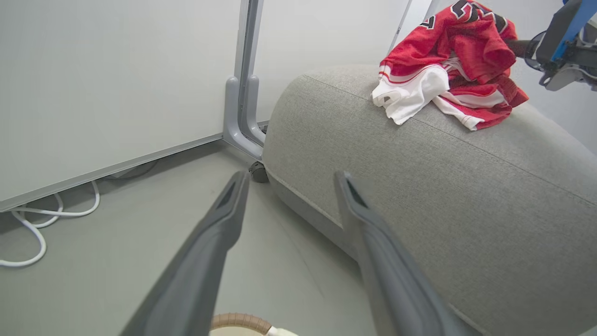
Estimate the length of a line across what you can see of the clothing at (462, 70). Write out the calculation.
Real span ~ 20.1 cm
Edge pixels: (404, 122), (514, 26)
Apparent span = sqrt((514 - 404)**2 + (122 - 26)**2) = 146 px
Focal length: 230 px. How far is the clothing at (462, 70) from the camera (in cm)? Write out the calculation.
Depth = focal length * real span / apparent span = 230 * 20.1 / 146 = 31.7 cm
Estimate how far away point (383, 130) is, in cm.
32.9
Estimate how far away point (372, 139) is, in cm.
33.7
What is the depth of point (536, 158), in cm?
26.2
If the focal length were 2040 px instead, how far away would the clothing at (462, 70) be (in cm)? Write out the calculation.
Depth = focal length * real span / apparent span = 2040 * 20.1 / 146 = 280.8 cm
